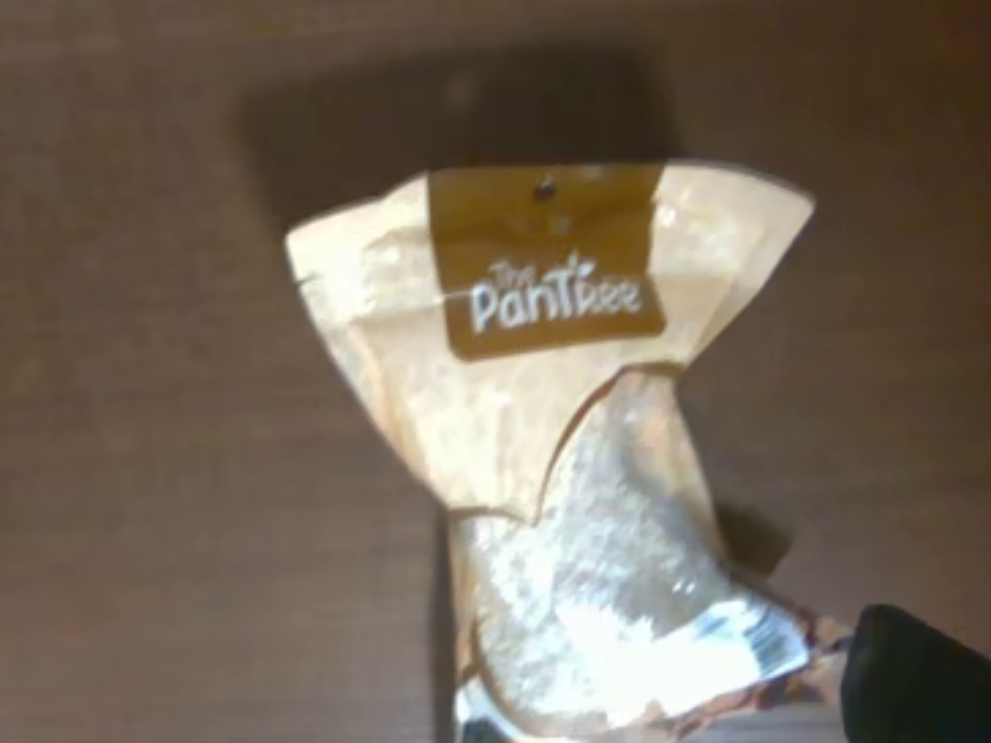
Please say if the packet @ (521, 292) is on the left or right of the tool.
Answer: Right.
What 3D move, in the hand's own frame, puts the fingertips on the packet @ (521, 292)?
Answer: Right 3.6 cm, down 2.7 cm and forward 17.1 cm.
